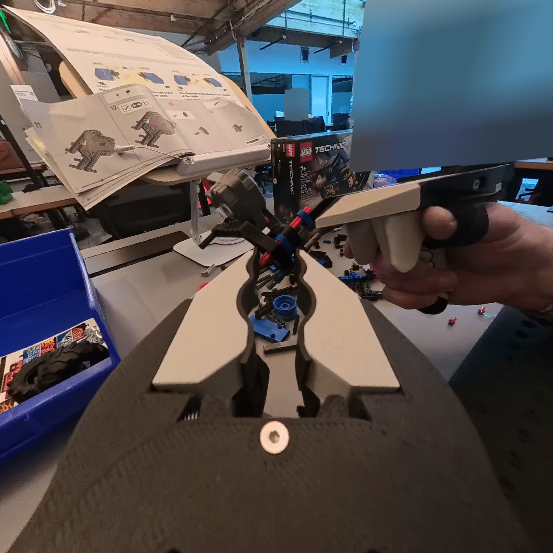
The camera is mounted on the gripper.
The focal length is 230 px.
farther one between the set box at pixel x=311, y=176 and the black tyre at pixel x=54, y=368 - The set box.
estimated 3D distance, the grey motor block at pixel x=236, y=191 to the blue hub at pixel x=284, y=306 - 18.7 cm.
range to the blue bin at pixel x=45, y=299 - 37.0 cm.
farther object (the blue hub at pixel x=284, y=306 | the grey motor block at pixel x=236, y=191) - The blue hub.
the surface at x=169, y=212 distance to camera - 141.3 cm.
